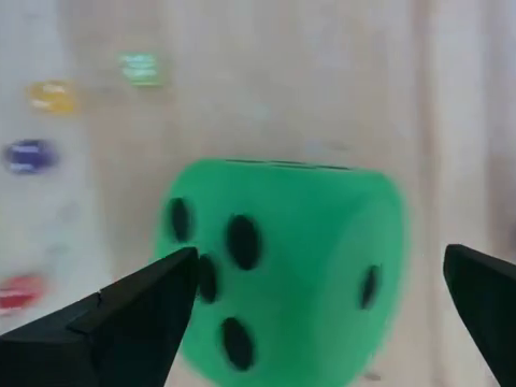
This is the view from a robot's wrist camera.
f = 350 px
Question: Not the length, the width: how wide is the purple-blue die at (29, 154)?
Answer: 1.6 centimetres

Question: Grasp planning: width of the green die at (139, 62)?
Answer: 1.7 centimetres

